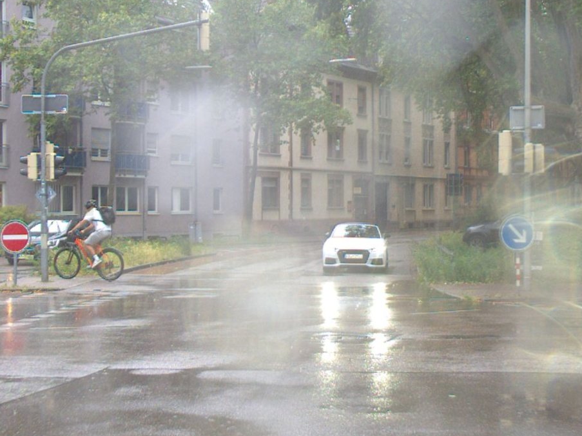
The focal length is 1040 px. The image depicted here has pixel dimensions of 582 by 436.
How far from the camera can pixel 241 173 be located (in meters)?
64.5

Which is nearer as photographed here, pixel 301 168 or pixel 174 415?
pixel 174 415

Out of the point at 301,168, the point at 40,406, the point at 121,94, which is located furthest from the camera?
the point at 301,168

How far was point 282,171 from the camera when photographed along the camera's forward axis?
68.1 m

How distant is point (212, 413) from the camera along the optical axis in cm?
768

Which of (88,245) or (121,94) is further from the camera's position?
(121,94)

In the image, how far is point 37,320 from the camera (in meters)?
21.8

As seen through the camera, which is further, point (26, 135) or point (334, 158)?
point (334, 158)

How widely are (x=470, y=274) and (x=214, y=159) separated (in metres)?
39.6

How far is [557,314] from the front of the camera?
19.0m

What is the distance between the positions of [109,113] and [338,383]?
47.3 metres

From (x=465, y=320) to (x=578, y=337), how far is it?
2.06 meters

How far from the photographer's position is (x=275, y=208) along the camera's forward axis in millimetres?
67483

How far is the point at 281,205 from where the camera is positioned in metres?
68.1

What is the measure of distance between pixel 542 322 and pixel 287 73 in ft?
131

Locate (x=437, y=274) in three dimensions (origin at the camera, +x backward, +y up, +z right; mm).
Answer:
(-24345, -1272, 3439)

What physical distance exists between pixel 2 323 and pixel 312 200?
50.2 meters

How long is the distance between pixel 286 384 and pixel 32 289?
44.9ft

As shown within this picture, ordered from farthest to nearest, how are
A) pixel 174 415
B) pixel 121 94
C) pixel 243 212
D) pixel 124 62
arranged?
1. pixel 243 212
2. pixel 121 94
3. pixel 124 62
4. pixel 174 415

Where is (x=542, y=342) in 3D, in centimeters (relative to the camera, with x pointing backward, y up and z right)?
(-1921, -222, 467)

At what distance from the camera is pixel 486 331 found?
19.3 m

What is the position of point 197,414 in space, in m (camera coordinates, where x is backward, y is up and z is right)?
(-7.66, -1.37, -0.68)

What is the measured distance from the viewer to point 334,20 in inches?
1342
